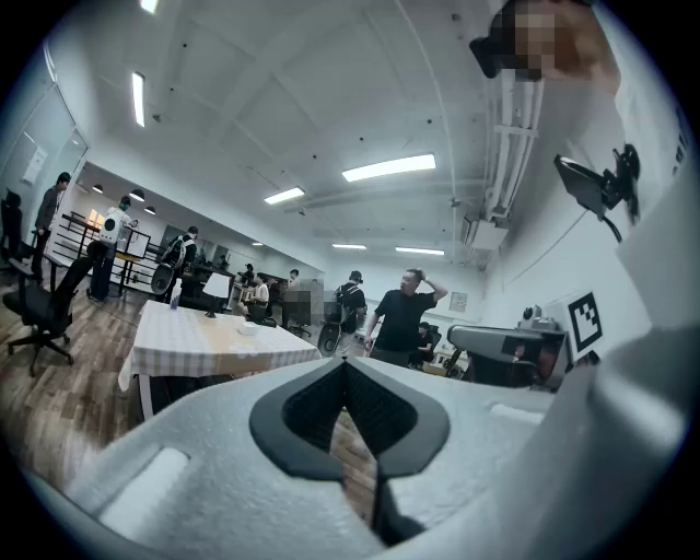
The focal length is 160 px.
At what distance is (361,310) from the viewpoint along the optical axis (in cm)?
218.8

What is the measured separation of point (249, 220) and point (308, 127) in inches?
112.68

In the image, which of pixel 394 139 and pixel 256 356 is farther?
pixel 394 139

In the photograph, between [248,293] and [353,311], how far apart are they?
9.869ft

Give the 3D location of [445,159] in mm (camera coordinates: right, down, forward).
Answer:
(1539, -1848, 2013)

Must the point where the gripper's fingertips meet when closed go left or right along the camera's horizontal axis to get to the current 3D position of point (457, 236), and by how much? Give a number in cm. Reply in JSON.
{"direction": "right", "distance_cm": 274.9}

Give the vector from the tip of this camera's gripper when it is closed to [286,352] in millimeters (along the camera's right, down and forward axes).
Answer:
(-419, 458, 925)

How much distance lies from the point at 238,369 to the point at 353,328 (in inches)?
61.61

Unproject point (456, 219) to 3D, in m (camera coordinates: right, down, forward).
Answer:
(2.390, -1.276, 3.094)

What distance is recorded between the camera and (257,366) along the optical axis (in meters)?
0.865

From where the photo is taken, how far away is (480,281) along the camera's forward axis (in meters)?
4.127

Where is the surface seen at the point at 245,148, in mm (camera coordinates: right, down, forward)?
(-2161, -2789, 2676)

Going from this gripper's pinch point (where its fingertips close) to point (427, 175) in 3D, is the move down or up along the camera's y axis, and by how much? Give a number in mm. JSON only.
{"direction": "up", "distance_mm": 1839}

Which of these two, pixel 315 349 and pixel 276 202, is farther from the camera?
pixel 276 202

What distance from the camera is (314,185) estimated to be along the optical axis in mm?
3561

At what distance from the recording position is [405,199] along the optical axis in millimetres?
3130

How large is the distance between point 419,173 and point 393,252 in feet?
10.182

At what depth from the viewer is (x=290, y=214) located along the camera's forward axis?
502.0 cm

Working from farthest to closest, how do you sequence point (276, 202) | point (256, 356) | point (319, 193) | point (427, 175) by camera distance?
point (276, 202)
point (319, 193)
point (427, 175)
point (256, 356)

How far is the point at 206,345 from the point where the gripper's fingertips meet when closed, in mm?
1017

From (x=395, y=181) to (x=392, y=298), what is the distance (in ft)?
7.716

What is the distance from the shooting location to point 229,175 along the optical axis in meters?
3.231

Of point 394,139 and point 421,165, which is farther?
point 394,139

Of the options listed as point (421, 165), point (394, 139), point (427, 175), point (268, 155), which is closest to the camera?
point (421, 165)

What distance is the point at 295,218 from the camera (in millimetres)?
5156

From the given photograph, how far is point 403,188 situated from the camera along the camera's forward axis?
2874 millimetres

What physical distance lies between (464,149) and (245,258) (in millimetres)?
6283
